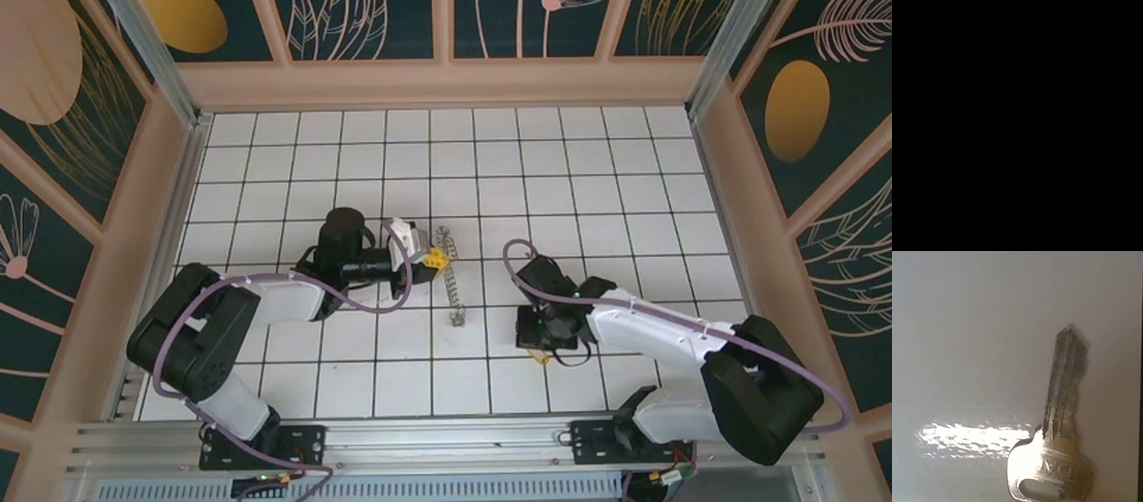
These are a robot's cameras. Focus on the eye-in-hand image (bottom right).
d(point (1051,466), the silver key @ (1059,427)) = 13 mm.
true distance point (973,380) to point (1043,320) = 26 mm.
estimated depth of point (909,294) = 98 mm.
camera-to-silver key @ (1059,427) distance = 95 mm.
